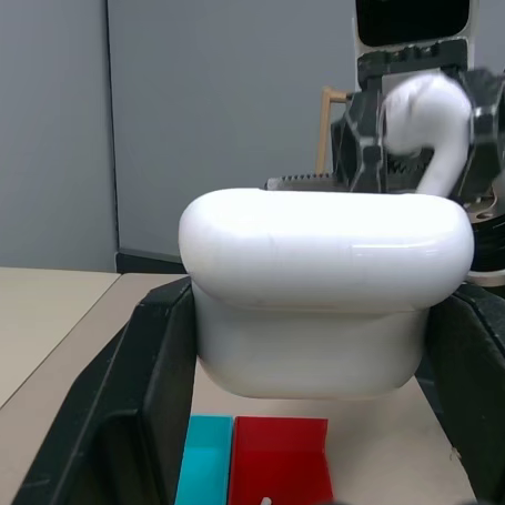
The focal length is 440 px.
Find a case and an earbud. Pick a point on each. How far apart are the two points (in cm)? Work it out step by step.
Case: at (327, 293), depth ≈ 7.4 cm
Earbud: at (432, 123), depth ≈ 11.9 cm
Difference across the image ≈ 5.7 cm
Depth difference = 11.9 - 7.4 = 4.5 cm
Straight-line distance = √(difference across the image² + depth difference²) = √(5.7² + 4.5²) = 7.3 cm
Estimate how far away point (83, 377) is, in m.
0.065
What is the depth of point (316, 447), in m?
0.326
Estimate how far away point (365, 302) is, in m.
0.076
